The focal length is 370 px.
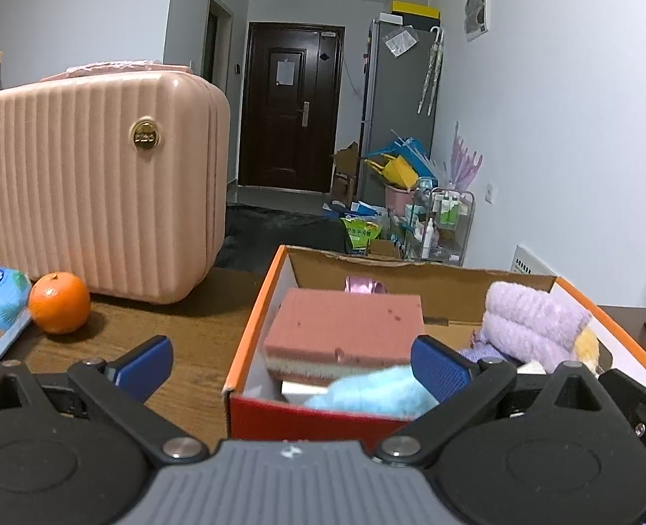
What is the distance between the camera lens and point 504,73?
148.0 centimetres

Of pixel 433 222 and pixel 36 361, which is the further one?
pixel 433 222

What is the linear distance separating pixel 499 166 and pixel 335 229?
973 millimetres

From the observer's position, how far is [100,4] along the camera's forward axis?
192.3 centimetres

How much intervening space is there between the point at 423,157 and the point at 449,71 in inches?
28.03

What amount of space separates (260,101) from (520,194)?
378.8 centimetres

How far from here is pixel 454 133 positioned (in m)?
2.24

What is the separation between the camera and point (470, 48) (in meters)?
1.89

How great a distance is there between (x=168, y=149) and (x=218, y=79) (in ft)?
12.62

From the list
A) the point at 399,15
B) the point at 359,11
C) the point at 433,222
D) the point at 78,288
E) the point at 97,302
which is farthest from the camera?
the point at 359,11

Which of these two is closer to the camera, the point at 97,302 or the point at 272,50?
the point at 97,302

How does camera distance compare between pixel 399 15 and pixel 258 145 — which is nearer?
pixel 399 15

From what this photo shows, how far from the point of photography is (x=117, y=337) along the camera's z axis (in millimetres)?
309

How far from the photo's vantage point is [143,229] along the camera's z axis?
0.32 meters

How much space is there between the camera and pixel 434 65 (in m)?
2.54

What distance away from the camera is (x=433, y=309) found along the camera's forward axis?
0.40 m

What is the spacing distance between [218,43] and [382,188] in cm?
242.7

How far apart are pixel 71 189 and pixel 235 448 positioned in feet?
1.15

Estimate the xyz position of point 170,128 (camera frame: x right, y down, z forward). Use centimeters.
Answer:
(-13.0, -11.5, 28.8)

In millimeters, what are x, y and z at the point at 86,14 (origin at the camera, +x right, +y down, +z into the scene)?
(-1761, -1877, 1942)

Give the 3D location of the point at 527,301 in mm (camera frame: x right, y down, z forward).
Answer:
(156, 31, 254)

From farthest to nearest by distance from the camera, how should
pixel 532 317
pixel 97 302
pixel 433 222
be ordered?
1. pixel 433 222
2. pixel 97 302
3. pixel 532 317

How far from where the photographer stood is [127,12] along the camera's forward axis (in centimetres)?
197.6
